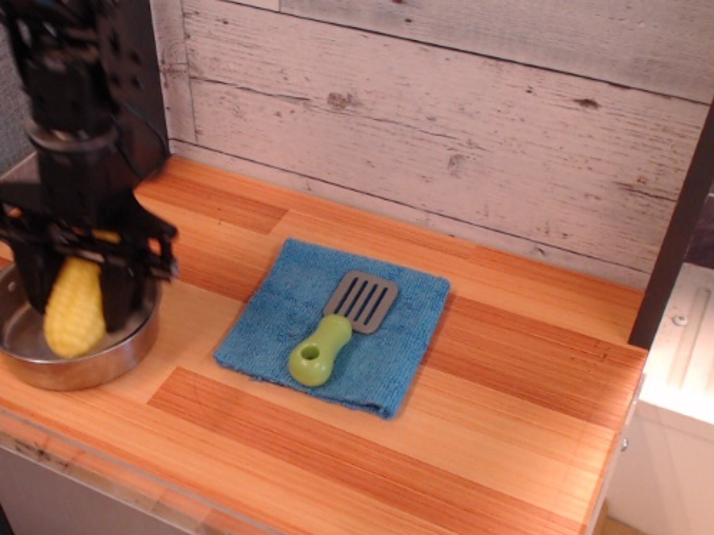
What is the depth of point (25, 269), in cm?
44.8
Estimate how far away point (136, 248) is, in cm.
43.1
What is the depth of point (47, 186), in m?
0.41
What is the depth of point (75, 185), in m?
0.41
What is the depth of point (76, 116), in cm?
38.7
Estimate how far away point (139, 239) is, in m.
0.44
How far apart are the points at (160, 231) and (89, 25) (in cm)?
10.2
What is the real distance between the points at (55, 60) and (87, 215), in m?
0.07
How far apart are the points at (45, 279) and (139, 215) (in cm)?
6.9
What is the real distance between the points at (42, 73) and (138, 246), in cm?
9.4
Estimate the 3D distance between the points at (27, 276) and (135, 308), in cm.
5.8
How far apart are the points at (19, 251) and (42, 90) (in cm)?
9.2
